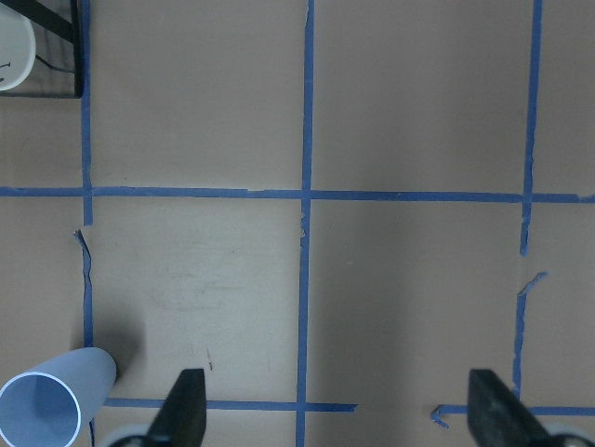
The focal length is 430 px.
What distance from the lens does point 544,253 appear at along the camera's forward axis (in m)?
0.47

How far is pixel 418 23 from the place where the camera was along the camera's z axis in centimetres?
45.5

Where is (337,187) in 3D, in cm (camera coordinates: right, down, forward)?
(4.0, -3.8, 46.9)

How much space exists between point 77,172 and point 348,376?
37.5 cm

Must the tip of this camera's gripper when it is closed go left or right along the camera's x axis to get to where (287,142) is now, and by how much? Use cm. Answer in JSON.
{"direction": "left", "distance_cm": 2.7}

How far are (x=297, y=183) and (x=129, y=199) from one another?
18.5cm

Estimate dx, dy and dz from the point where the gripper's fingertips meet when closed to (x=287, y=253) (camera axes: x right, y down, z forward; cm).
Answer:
(-2.7, -2.4, 31.4)

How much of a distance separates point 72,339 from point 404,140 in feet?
1.42

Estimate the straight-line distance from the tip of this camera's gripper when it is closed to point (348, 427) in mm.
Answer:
374

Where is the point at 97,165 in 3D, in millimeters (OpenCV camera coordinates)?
(-224, -63, 470)

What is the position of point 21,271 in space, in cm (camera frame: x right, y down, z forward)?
(-31.3, 5.5, 48.0)

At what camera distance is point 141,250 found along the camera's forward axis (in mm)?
477

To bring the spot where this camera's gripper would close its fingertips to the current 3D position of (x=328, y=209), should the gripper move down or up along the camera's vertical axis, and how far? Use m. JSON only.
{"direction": "up", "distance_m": 0.072}

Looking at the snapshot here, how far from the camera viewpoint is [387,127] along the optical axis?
0.46 meters

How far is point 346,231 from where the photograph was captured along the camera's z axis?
1.549 feet

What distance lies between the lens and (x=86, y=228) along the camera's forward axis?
0.48m

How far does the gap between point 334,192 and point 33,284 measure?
35.1 centimetres

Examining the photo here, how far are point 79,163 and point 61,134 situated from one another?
0.119 ft

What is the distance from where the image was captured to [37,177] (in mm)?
472

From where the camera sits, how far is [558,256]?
471 millimetres

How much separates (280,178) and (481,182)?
0.22 meters

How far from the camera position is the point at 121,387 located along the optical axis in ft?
1.60
